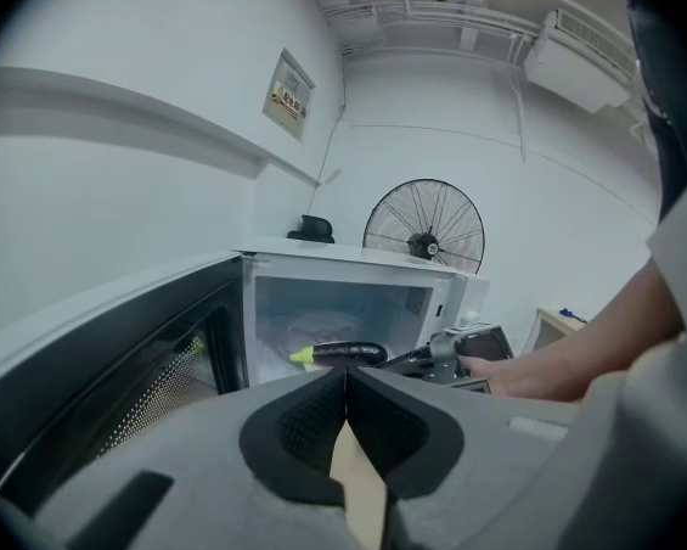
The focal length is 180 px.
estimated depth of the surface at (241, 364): 20.8 cm.
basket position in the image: Not found.
